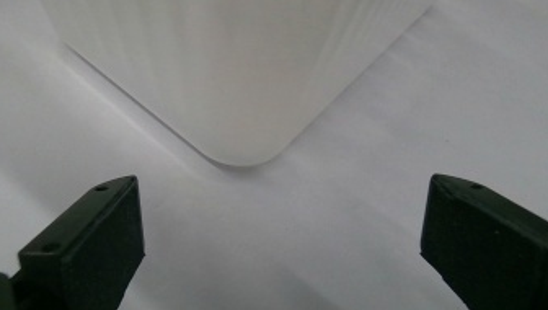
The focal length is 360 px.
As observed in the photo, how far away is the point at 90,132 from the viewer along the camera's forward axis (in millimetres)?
145

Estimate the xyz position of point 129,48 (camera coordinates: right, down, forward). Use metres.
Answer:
(-0.051, -0.038, 0.123)

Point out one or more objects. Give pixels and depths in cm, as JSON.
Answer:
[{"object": "white ribbed tub", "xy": [232, 62], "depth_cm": 9.6}]

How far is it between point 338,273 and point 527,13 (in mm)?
265

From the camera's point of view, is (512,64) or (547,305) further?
(512,64)

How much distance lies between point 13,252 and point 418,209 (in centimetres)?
15.7

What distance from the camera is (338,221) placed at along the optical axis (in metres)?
0.145

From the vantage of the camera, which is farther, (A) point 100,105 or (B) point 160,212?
(A) point 100,105

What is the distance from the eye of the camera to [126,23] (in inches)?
4.46

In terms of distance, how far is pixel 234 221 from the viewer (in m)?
0.136

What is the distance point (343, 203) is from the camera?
0.496 feet

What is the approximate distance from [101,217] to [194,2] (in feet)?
0.181

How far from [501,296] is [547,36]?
0.267 metres

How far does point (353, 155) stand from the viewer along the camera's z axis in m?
0.167

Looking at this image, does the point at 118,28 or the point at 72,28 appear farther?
the point at 72,28

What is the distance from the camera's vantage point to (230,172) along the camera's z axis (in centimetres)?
14.8

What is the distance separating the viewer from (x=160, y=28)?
0.337ft

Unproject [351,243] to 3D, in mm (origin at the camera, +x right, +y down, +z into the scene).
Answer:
(30, 35, 141)
